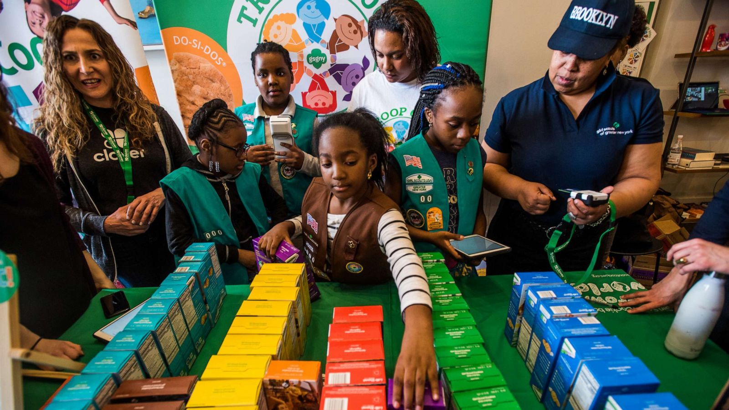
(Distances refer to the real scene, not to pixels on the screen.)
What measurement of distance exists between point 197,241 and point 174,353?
696mm

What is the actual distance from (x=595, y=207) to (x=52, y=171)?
2.12 meters

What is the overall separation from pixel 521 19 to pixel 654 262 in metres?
2.32

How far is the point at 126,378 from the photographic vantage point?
2.81ft

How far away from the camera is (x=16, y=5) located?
2.44 metres

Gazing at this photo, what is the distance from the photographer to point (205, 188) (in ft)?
5.19

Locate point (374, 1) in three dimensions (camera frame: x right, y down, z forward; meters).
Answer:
(0.08, -1.61, 2.64)

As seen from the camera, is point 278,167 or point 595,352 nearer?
point 595,352

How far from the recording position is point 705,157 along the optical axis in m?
3.09

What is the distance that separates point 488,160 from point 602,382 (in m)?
1.24

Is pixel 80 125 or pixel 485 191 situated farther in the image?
pixel 485 191

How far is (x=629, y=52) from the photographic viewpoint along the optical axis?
9.68ft

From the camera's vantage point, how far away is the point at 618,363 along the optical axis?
77 cm

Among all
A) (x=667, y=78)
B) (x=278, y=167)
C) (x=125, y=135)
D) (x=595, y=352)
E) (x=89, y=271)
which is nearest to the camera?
(x=595, y=352)

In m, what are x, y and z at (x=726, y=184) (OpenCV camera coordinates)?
(1.28, -0.07, 1.18)

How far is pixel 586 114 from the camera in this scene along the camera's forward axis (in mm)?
1522

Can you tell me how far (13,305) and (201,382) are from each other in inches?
17.4

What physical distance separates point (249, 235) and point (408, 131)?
1.07 meters

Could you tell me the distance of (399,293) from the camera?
110 centimetres

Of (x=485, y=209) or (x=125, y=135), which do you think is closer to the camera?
(x=125, y=135)

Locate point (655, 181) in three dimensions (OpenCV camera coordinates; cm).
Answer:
(132, -11, 152)

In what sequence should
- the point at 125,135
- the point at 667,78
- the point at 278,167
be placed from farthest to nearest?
the point at 667,78
the point at 278,167
the point at 125,135

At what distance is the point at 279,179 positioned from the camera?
2.11 metres
